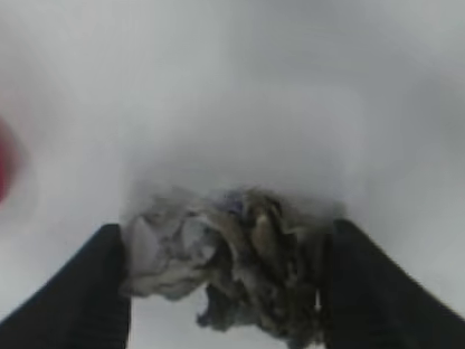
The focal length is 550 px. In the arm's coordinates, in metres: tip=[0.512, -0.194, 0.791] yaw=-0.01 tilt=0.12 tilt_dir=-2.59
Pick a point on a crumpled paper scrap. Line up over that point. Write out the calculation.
Crumpled paper scrap: pixel (226, 269)
Where the gripper would land: (223, 238)
Offset right in the image ~ 0.001 m
Offset up in the image ~ 0.001 m
Image right, in the arm's axes = (cos(yaw), sin(yaw)) = (cos(-0.01), sin(-0.01)) = (1.000, -0.010)
Image up, in the arm's axes = (-sin(yaw), cos(yaw)) = (0.010, 1.000)
Move = offset right * image right + offset up * image up = 0.001 * (1.000, -0.010) + 0.001 * (0.010, 1.000) = (0.001, 0.001) m
Goal = tip + move = (0.512, -0.194) + (0.001, 0.001) = (0.513, -0.193) m
Length of the move = sqrt(0.001**2 + 0.001**2) = 0.001 m
Lined up before the move (within 0.02 m)? 0.001 < 0.02, so yes
